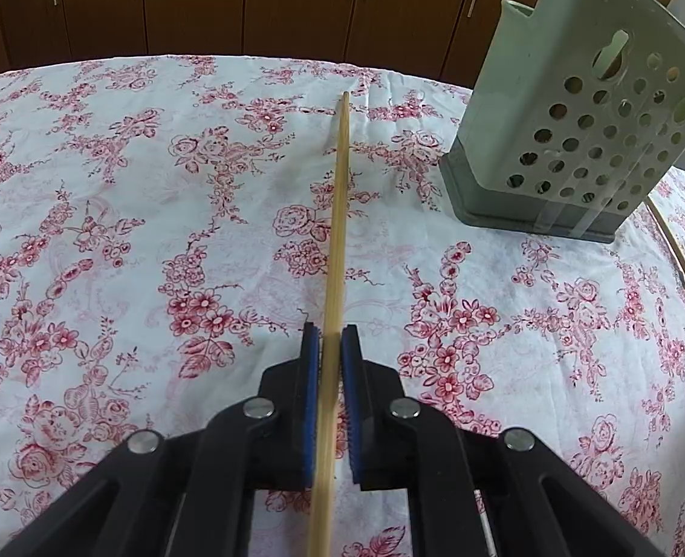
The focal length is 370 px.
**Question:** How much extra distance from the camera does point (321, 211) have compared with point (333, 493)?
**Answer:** 0.066m.

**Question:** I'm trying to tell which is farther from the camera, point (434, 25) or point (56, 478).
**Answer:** Point (434, 25).

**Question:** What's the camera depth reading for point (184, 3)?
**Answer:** 0.944m.

